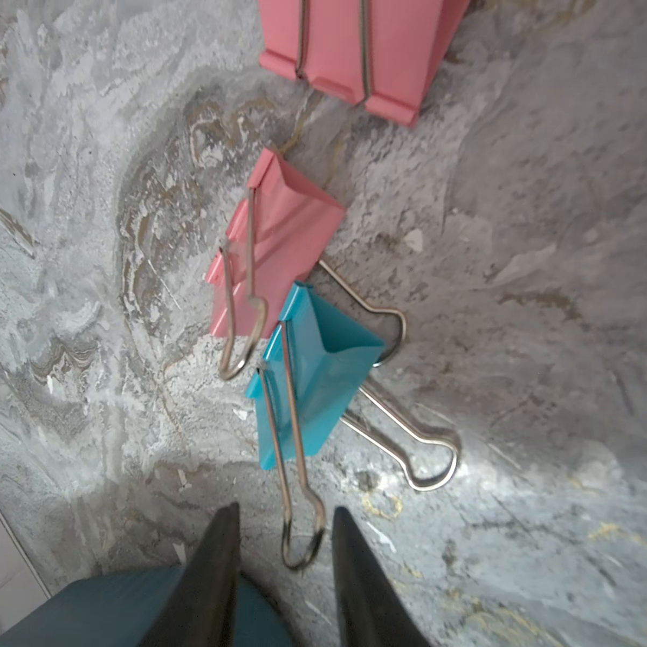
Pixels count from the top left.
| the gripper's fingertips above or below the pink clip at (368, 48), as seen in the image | below |
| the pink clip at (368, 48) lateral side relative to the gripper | right |
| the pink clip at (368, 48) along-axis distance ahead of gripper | 4.2 centimetres |
